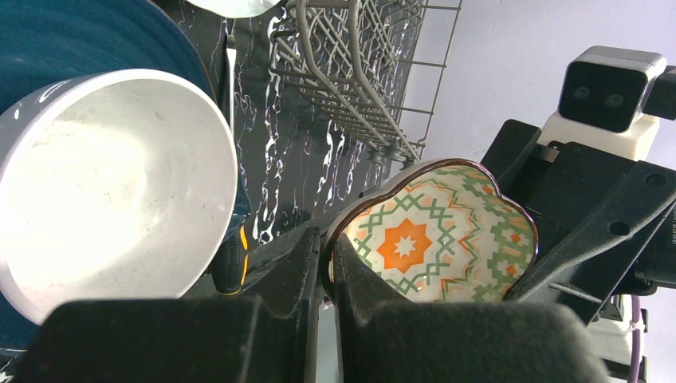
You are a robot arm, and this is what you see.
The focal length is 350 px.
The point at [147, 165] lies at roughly 7 inches from the camera.
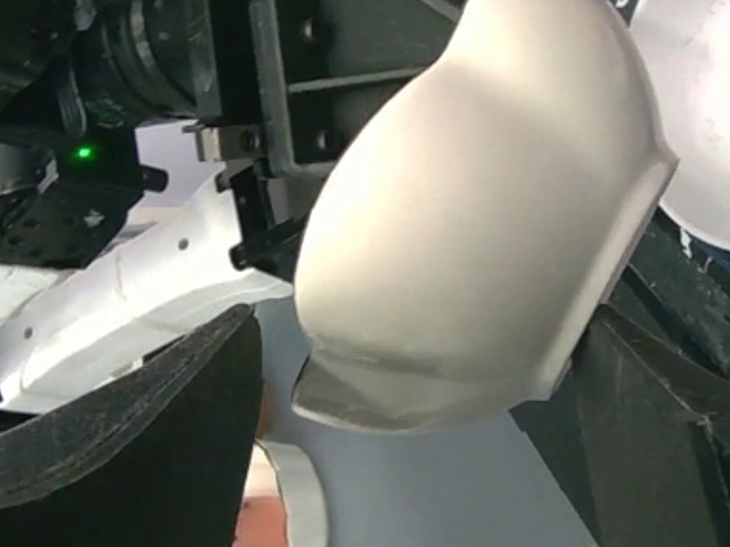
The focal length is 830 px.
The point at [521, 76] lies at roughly 5 inches from the camera.
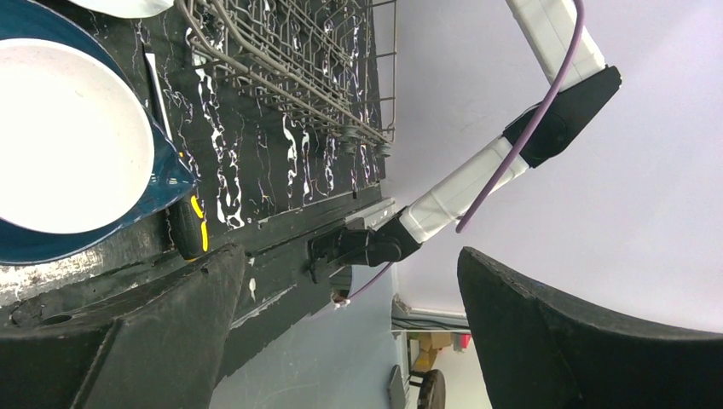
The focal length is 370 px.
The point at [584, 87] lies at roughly 16 inches from the camera.
